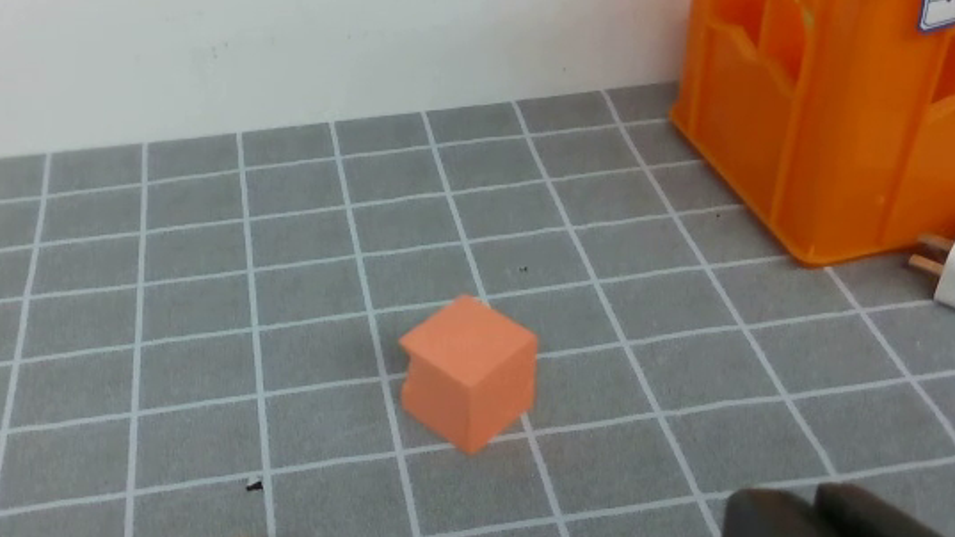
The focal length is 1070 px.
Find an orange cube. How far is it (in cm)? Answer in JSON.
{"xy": [468, 386], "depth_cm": 37.0}
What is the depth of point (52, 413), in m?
0.424
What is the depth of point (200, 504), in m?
0.385
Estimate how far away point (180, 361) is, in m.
0.443
